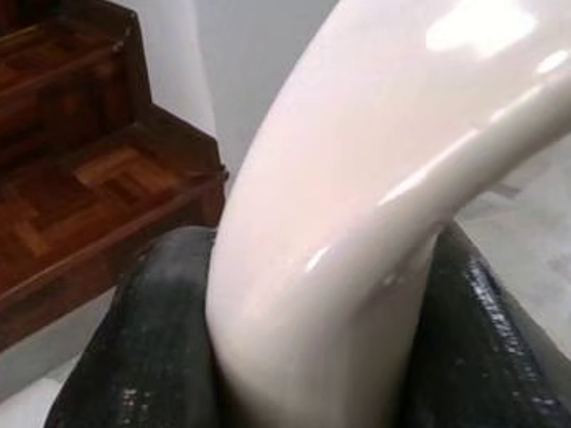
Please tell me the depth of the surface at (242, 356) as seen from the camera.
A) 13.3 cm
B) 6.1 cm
B) 6.1 cm
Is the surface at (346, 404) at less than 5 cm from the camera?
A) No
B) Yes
A) No
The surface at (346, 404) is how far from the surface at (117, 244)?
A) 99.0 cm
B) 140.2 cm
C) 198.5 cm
A) 99.0 cm
